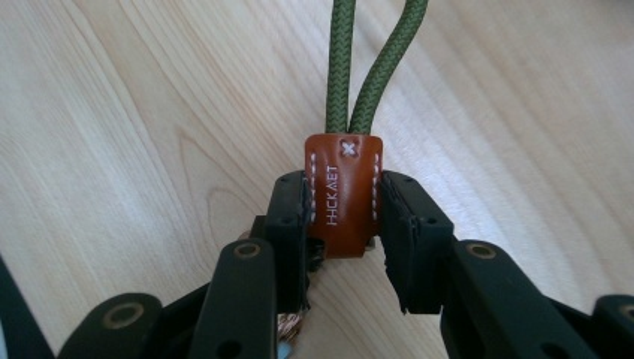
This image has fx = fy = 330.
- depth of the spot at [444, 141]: 0.140 m
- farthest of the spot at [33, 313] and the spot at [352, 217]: The spot at [33, 313]
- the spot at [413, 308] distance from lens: 0.079 m
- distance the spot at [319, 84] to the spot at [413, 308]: 0.101 m
